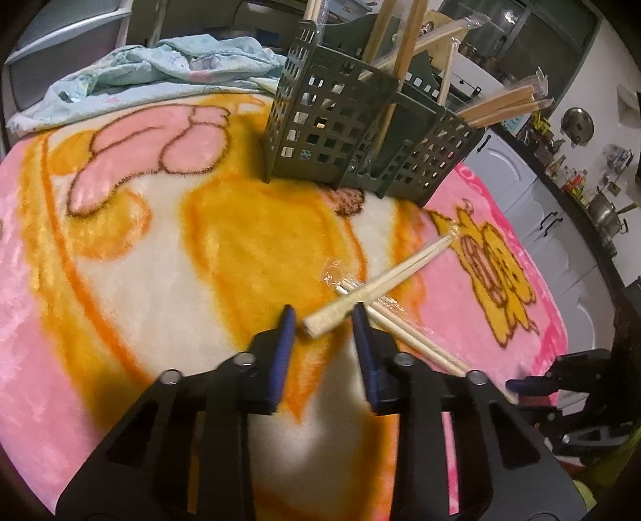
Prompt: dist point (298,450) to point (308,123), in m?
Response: 0.186m.

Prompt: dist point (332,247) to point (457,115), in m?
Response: 0.154m.

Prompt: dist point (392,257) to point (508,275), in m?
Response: 0.214m.

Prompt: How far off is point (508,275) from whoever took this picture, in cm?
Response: 25.9cm.

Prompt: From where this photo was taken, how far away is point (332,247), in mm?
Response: 161mm.

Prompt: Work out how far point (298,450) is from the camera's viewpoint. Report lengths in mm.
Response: 83mm.

